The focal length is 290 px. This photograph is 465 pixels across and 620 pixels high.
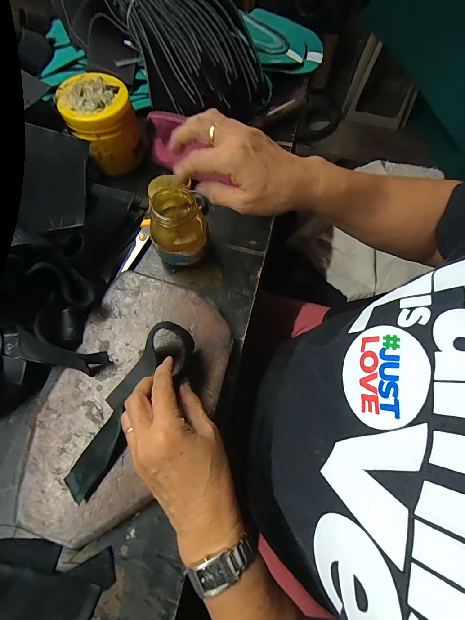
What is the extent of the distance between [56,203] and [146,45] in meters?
0.30

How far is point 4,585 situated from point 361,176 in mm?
514

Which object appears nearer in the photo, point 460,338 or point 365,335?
point 460,338

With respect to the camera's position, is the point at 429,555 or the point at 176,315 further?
the point at 176,315

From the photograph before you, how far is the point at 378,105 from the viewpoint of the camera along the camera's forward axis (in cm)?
148.2

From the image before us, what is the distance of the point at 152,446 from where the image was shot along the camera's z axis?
0.757 ft

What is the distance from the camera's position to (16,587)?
0.844ft

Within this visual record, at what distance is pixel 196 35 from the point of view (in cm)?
41.4

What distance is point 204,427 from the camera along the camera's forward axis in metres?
0.26

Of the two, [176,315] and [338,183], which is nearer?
[338,183]

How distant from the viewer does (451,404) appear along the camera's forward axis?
0.16 m

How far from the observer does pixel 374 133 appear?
1482mm

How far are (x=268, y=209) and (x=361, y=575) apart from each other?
27.7 cm

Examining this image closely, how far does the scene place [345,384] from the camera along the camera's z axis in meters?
0.23

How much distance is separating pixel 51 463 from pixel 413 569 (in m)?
0.30

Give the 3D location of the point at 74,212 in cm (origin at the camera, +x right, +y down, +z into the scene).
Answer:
(-17.7, -11.0, 32.6)

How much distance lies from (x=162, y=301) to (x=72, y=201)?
145 mm

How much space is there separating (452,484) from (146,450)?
0.659 ft

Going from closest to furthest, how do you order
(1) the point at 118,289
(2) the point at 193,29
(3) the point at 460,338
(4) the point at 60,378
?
(3) the point at 460,338, (4) the point at 60,378, (1) the point at 118,289, (2) the point at 193,29

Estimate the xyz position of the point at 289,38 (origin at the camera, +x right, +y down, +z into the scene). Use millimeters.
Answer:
(111, -530, 565)

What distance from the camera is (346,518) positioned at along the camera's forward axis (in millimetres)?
173

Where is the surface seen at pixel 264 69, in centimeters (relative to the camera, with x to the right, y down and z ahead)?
(5.9, -44.1, 53.1)

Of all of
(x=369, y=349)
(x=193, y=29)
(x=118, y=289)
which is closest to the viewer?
(x=369, y=349)
